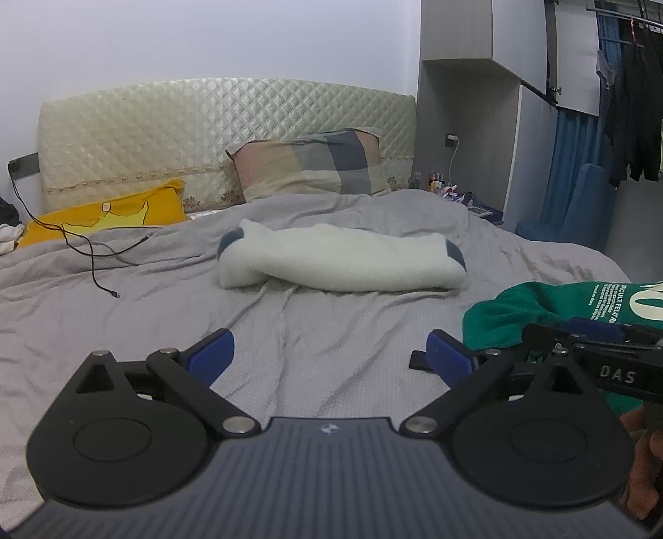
1. Give the depth of the point at (302, 49) relative to the camera. Measure in m. A rough figure will do. Leave out the unit.
1.22
2. Checking: how far is the point at (545, 117) from my camera right now? Measure in m. A rough figure will do. Leave out the unit.
1.60
3. What's the range from the camera to the point at (406, 375)? Measure in m. A rough figure will do. Leave out the unit.
0.42
